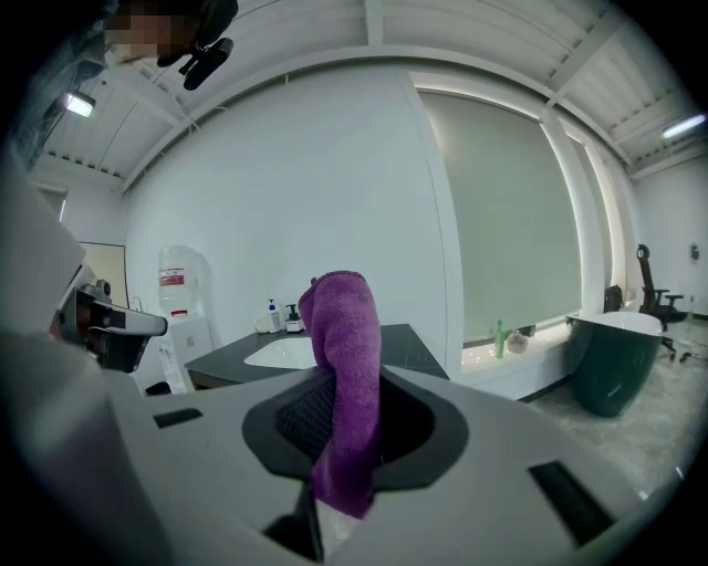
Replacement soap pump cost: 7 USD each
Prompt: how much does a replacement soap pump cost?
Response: A replacement soap pump costs 7 USD.

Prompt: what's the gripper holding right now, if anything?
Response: It's holding a purple cloth.

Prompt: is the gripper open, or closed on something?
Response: It's closed on something.

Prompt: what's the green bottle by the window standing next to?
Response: a roundish, light-coloured object on the sill

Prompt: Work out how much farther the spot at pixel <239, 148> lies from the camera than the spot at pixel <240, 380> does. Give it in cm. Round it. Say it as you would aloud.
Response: fifty-one centimetres

